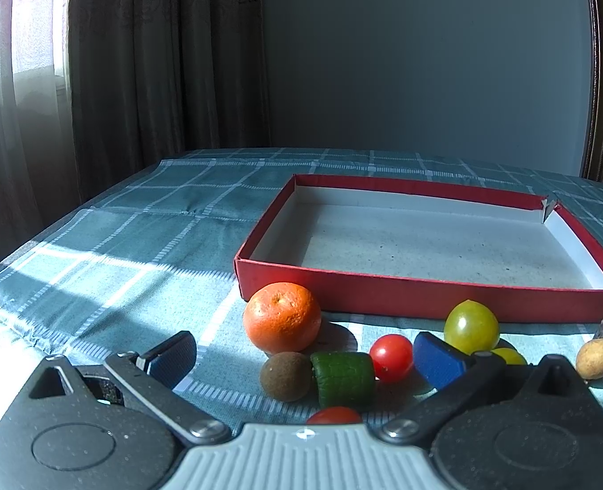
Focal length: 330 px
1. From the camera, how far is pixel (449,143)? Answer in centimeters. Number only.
107.4
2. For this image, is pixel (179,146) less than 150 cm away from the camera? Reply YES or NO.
YES.
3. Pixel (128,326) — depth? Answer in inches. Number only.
7.8
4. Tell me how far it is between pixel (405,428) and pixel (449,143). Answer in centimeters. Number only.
120.9
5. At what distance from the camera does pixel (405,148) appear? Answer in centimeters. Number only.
115.9
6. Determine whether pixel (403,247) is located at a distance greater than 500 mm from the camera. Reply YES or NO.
NO.
